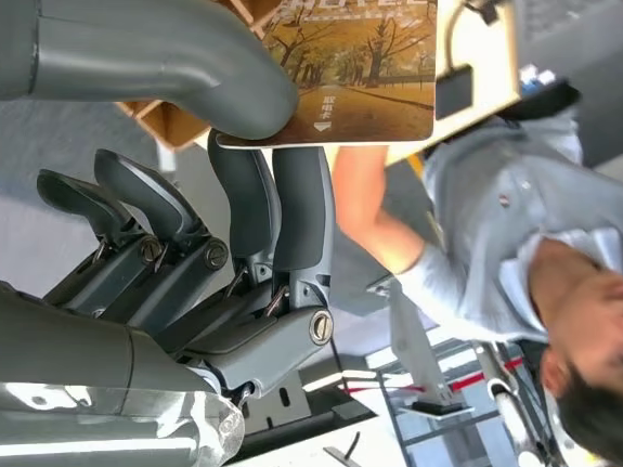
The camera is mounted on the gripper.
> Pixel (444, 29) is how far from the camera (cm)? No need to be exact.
44 centimeters
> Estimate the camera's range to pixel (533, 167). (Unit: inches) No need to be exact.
27 inches
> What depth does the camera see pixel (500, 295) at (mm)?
663 millimeters
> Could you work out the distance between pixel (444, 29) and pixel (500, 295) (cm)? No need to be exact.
38 centimeters
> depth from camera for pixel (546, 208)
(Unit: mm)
661 millimeters
